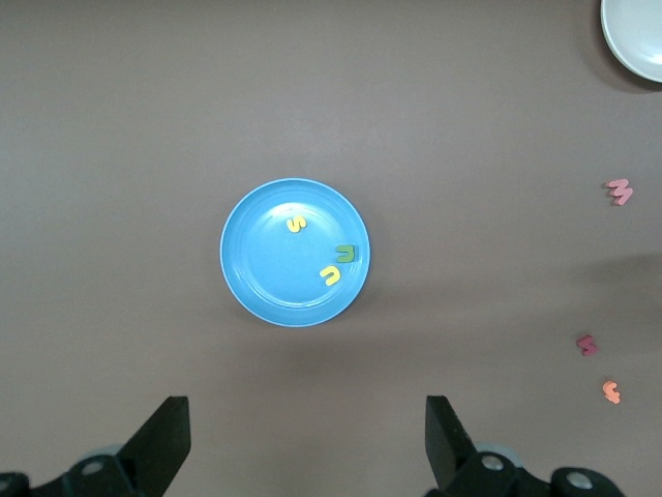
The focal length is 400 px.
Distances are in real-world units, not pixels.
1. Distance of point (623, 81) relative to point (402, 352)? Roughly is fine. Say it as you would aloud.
forty-seven centimetres
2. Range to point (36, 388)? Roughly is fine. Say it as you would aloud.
fifty-eight centimetres
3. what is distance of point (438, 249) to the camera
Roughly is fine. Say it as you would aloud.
fifty-five centimetres
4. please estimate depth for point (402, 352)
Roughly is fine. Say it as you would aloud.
fifty-seven centimetres
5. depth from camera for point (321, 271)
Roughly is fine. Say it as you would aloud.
fifty-five centimetres
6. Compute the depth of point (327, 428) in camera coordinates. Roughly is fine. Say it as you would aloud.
fifty-eight centimetres
